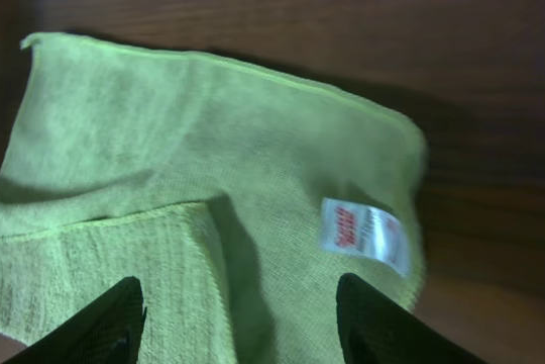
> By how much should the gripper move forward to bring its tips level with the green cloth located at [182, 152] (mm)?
In the gripper's forward direction, the gap from the tips to the green cloth located at [182, 152] measures 102 mm.
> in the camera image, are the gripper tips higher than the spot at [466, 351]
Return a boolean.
True.
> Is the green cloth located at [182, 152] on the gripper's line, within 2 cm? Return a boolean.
False
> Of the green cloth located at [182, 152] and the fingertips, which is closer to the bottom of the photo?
The fingertips are nearer the bottom of the photo than the green cloth located at [182, 152].
